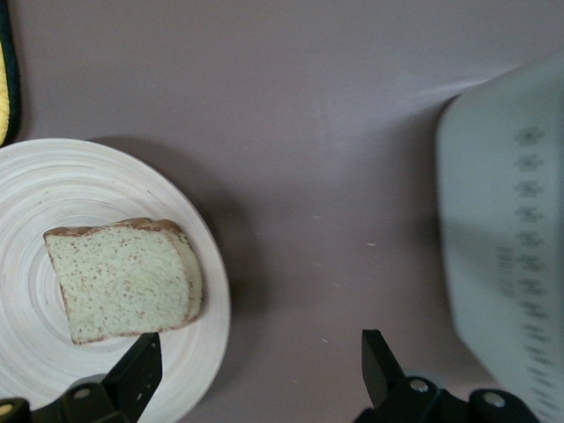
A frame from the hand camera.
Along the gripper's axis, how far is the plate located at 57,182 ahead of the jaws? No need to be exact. about 0.16 meters
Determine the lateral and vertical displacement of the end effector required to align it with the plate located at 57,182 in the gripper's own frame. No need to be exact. 0.20 meters left and 0.07 meters up
